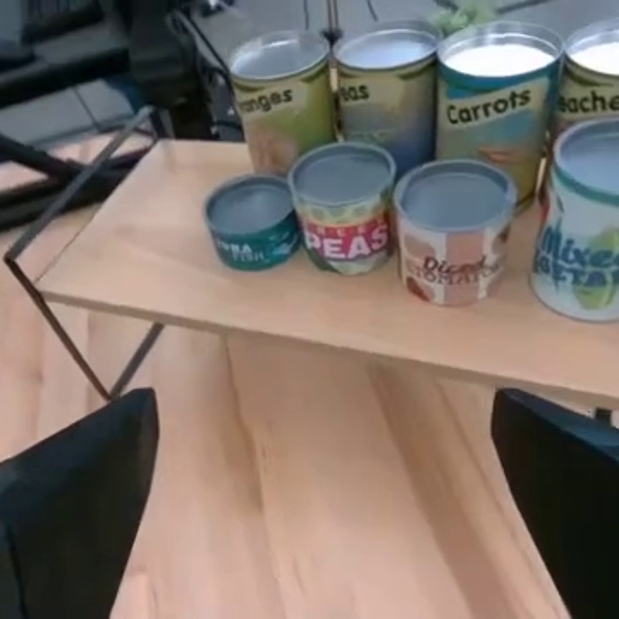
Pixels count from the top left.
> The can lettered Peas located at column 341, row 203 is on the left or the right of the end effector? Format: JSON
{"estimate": "right"}
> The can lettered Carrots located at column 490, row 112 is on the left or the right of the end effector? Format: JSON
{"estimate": "right"}
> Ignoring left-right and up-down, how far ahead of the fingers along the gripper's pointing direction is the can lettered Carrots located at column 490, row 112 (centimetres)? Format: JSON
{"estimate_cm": 23.5}
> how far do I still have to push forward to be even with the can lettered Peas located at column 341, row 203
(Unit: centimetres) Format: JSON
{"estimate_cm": 21.7}
